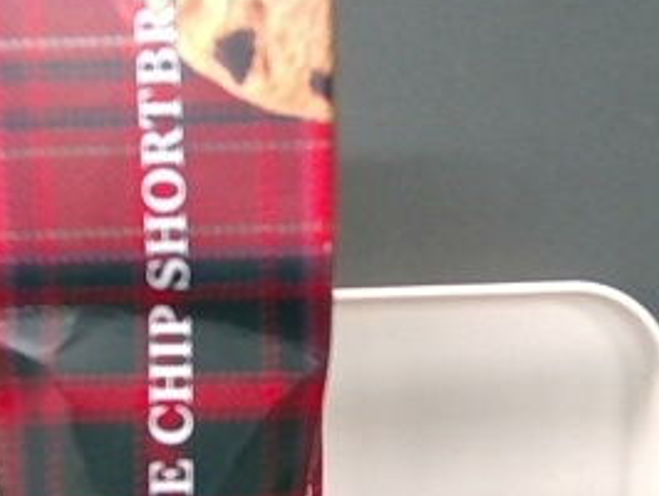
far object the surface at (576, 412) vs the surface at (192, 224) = The surface at (576, 412).
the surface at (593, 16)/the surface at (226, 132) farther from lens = The surface at (593, 16).
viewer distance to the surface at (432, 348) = 33.9 cm.
